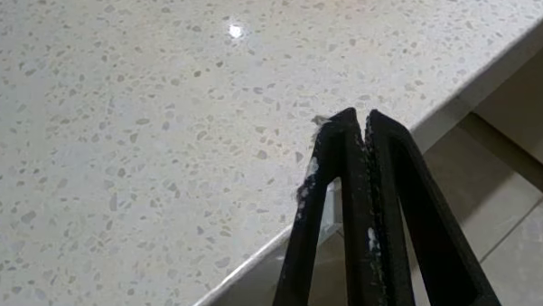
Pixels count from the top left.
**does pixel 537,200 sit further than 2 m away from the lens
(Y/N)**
N

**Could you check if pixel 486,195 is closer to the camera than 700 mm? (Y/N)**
N

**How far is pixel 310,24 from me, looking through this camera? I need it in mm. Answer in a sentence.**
The estimated depth of pixel 310,24 from the camera is 278 mm.

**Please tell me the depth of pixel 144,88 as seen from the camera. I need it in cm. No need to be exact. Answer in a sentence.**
Pixel 144,88 lies at roughly 26 cm from the camera.

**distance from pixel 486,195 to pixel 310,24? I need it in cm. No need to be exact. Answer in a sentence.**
The vector from pixel 486,195 to pixel 310,24 has a length of 96 cm.

